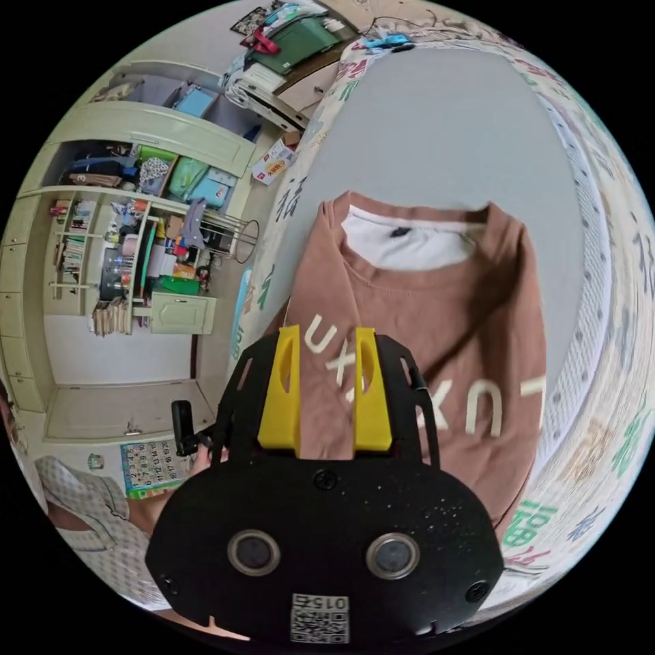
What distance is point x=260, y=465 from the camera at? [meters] 0.048 m.
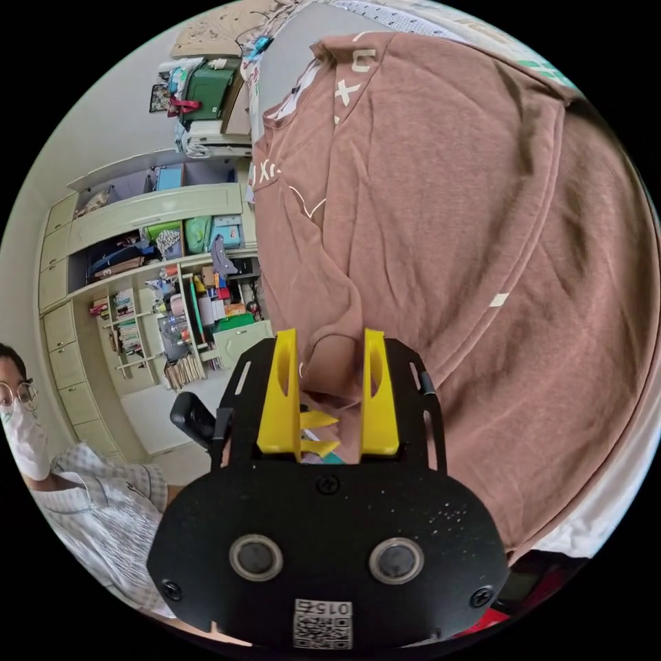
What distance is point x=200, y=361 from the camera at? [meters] 2.085 m.
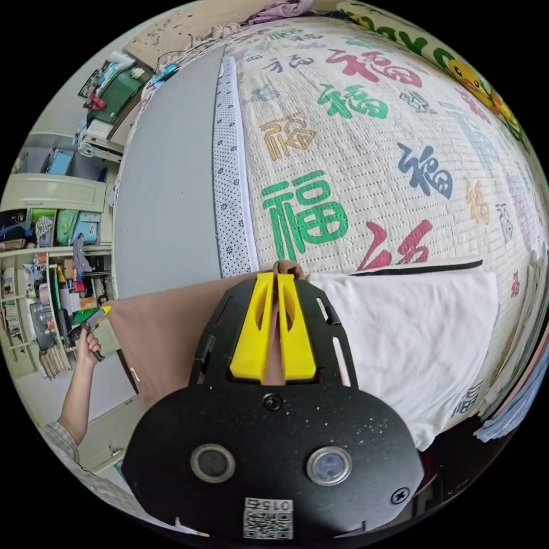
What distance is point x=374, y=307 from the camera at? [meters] 0.180 m.
